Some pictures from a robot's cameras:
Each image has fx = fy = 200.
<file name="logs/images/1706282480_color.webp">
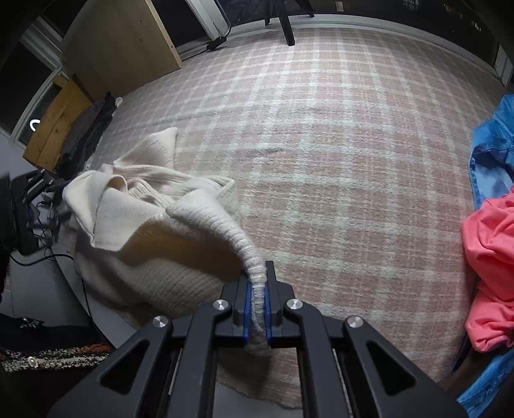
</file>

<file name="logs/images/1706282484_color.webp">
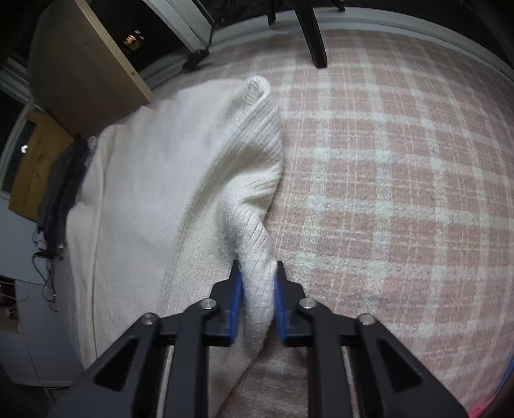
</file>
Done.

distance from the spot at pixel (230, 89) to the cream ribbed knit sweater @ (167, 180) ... 12 cm.
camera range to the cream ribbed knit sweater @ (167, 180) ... 19 cm.
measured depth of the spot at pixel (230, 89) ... 18 cm.
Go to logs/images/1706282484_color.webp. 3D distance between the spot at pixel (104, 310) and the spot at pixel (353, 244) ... 30 cm.
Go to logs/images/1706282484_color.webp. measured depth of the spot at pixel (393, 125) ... 11 cm.
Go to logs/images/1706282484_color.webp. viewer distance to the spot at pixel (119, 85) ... 24 cm.
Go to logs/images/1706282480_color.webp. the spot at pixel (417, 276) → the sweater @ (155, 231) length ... 22 cm.
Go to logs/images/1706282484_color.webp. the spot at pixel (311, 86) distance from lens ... 15 cm.
